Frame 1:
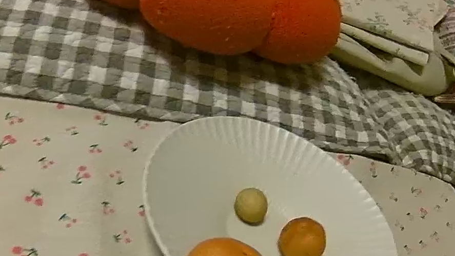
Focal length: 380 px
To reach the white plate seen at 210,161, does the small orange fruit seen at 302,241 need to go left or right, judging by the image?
left

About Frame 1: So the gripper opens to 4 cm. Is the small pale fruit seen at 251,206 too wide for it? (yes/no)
No.

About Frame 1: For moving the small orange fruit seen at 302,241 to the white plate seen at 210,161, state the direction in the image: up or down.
up

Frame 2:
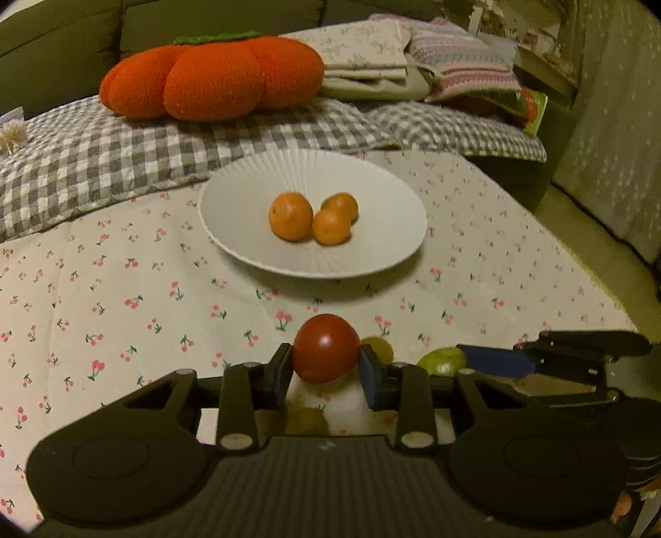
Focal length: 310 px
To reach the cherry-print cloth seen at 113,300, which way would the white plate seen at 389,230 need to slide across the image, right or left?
left

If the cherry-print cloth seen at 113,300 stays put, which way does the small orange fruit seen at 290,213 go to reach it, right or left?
left

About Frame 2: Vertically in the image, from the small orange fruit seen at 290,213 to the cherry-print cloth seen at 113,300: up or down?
down

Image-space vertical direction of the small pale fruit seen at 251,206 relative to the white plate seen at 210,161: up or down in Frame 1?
down

